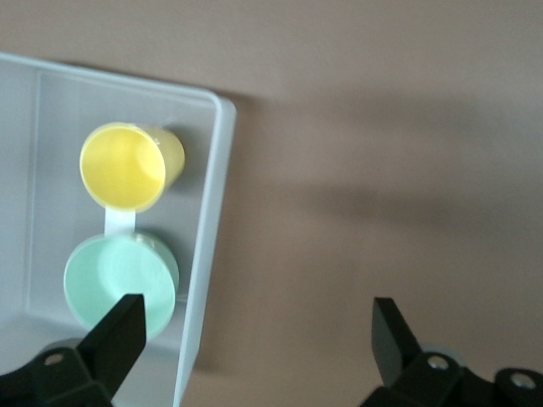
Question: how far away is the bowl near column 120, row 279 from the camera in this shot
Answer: Around 433 millimeters.

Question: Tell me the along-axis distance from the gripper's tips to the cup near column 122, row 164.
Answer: 219 millimeters forward.

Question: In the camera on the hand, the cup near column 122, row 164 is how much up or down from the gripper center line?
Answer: That's 51 millimeters up, gripper frame.

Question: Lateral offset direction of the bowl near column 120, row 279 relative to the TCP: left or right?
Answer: Left, that's it.

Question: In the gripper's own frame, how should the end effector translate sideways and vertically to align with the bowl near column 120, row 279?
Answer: The gripper should go 175 millimeters left and 82 millimeters down.

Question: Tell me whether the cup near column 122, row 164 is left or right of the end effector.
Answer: Left, that's it.

